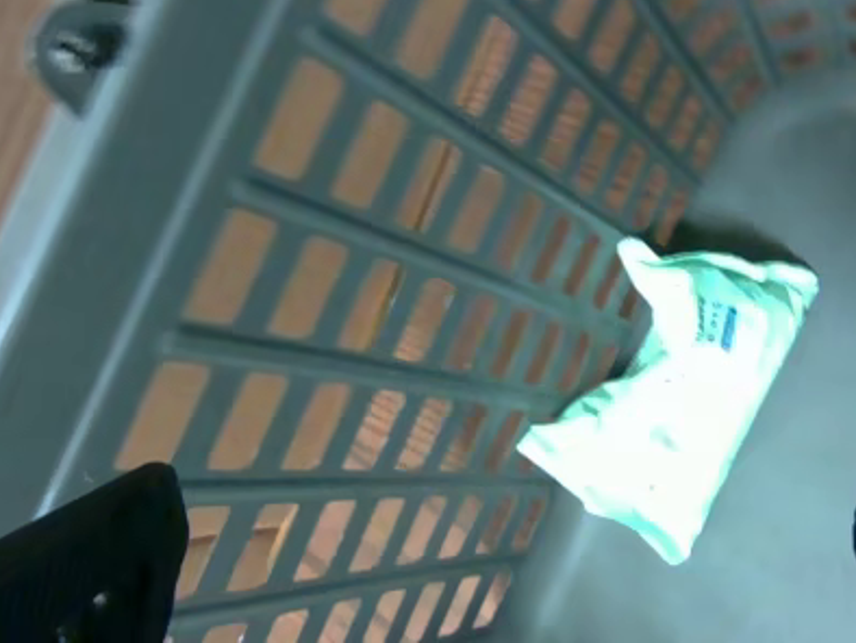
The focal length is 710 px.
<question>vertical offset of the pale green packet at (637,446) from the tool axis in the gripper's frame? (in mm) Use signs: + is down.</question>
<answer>113</answer>
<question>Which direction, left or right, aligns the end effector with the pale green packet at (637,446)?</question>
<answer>right</answer>
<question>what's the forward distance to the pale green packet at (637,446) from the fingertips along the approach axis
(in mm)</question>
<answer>139</answer>
